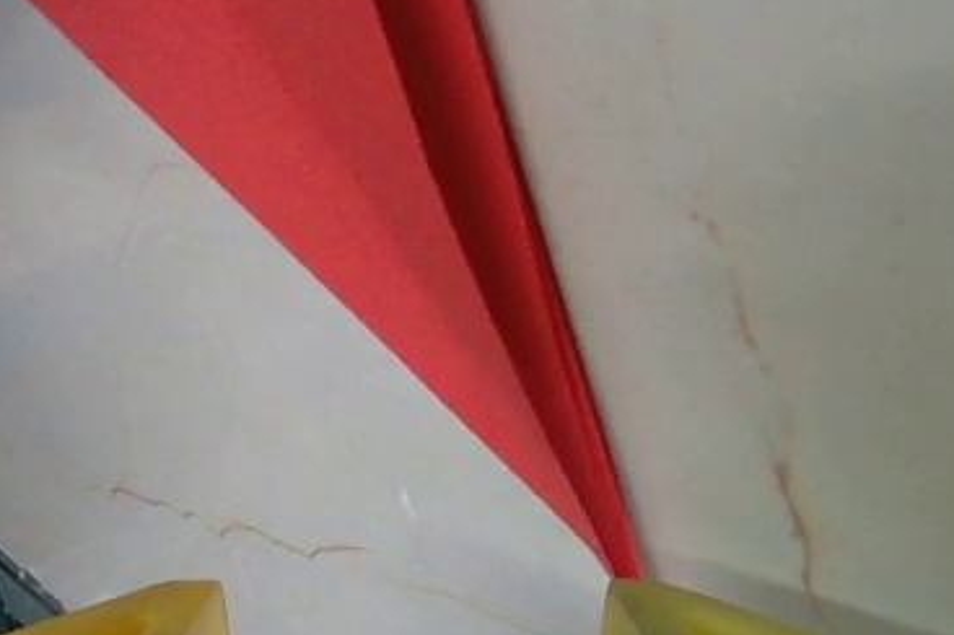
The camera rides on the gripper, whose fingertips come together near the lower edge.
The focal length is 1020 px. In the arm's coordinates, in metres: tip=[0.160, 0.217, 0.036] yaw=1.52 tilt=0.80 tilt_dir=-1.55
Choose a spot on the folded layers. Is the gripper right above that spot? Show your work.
Folded layers: at (255, 34)
Where the gripper would land: (586, 498)
Gap right in the picture: about -0.052 m
Gap up in the picture: about 0.039 m
Picture right, in the arm's axes = (cos(yaw), sin(yaw)) = (cos(1.52), sin(1.52)) = (0.051, 0.999)
Picture up, in the arm's axes = (-sin(yaw), cos(yaw)) = (-0.999, 0.051)
Move = gap right * picture right + gap up * picture up = -0.052 * (0.051, 0.999) + 0.039 * (-0.999, 0.051) = (-0.042, -0.050) m
Goal = tip + move = (0.160, 0.217) + (-0.042, -0.050) = (0.118, 0.167) m
Distance to move = sqrt((-0.042)^2 + (-0.050)^2) = 0.065 m
Lined up (within 0.02 m)? 0.065 >= 0.02, so no
